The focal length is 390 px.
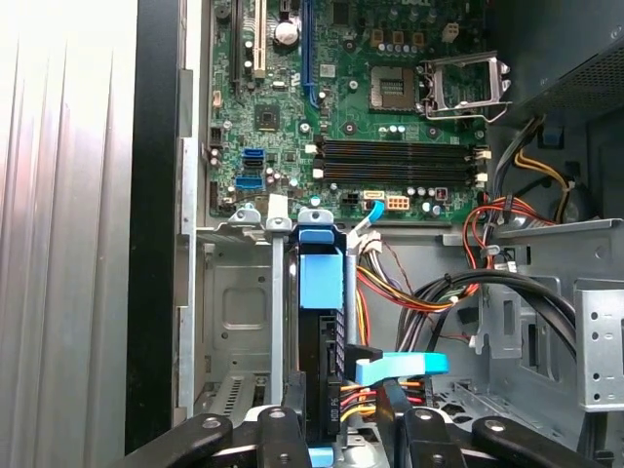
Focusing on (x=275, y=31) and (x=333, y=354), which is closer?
(x=333, y=354)

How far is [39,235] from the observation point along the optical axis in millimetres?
335

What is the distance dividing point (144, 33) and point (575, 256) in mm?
277

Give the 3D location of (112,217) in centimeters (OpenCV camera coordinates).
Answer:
(-17.8, -1.8, 34.2)

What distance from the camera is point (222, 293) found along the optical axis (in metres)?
0.34

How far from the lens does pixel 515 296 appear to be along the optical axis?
11.97 inches

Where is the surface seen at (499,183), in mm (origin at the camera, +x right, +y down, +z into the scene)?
(169, -49, 345)

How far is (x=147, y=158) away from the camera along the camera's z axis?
16.9 centimetres

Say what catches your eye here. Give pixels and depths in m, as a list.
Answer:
- disk (322, 331): 0.194 m
- motherboard (341, 107): 0.346 m

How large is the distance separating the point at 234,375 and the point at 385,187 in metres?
0.21

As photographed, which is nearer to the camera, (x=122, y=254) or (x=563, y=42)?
(x=563, y=42)

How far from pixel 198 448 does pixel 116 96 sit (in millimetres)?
347

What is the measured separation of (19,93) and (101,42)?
8.5cm

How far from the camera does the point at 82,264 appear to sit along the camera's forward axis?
337mm

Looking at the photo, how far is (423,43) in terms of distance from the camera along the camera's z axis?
356 millimetres

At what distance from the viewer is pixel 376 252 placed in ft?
1.10

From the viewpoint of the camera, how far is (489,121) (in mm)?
336

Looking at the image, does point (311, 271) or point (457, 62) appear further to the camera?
point (457, 62)
